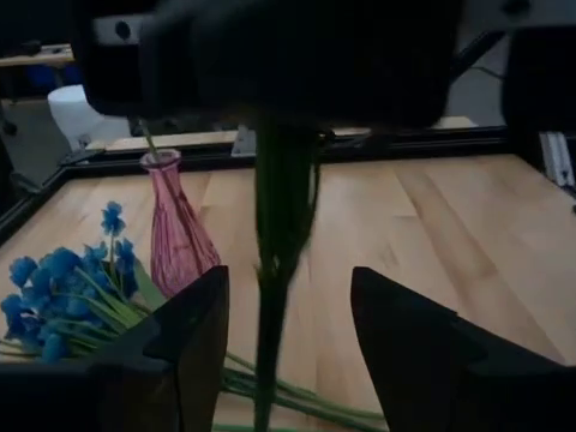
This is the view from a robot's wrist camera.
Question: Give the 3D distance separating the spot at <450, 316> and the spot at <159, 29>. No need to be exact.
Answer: Approx. 8 centimetres

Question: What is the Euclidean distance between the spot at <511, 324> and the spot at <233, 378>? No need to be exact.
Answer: Approx. 23 centimetres

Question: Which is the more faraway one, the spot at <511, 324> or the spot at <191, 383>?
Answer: The spot at <511, 324>

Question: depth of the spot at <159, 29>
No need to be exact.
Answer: Approx. 7 centimetres

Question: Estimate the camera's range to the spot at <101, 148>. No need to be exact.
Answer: Approx. 70 centimetres

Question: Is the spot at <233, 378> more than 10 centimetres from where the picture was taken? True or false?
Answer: True

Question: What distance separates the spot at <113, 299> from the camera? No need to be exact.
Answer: Approx. 31 centimetres

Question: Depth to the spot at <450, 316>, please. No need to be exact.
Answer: Approx. 8 centimetres

